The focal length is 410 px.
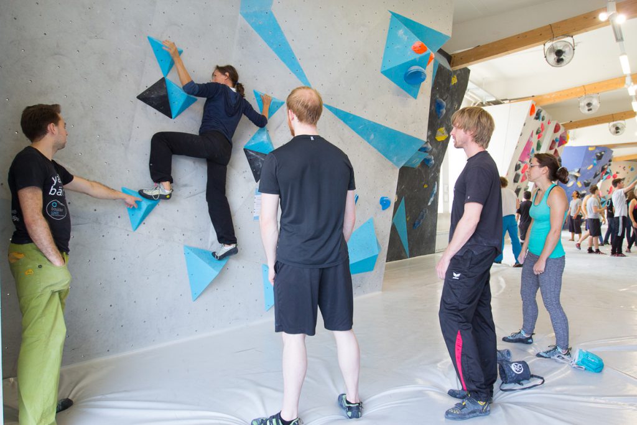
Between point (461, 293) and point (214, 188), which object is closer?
point (461, 293)

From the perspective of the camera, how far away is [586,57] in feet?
26.7

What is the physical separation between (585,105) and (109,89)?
28.9ft

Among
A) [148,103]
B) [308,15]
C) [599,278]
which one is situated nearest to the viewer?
[148,103]

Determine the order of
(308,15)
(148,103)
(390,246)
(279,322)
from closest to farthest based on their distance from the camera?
(279,322) → (148,103) → (308,15) → (390,246)

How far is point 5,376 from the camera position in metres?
2.19

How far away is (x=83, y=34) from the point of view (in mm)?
2328

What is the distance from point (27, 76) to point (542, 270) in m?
3.13

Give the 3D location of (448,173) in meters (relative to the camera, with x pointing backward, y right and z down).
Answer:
(-9.50, 2.99, -0.89)

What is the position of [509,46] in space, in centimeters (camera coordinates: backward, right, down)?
(-657, 303, -262)

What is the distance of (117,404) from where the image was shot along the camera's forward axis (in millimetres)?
1950

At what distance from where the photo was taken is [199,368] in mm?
2398

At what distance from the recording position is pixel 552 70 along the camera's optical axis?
29.3ft

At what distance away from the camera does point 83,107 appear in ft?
7.79

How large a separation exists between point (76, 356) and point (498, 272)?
209 inches

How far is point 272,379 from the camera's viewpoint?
2.25 m

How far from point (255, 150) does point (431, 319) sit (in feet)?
6.57

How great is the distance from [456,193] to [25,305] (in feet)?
6.26

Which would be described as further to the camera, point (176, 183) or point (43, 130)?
point (176, 183)

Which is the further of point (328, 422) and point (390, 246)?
point (390, 246)

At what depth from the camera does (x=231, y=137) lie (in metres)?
2.89

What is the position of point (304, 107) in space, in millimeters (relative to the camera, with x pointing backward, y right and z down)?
(-1713, -58, -435)

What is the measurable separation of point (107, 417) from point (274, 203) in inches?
48.5
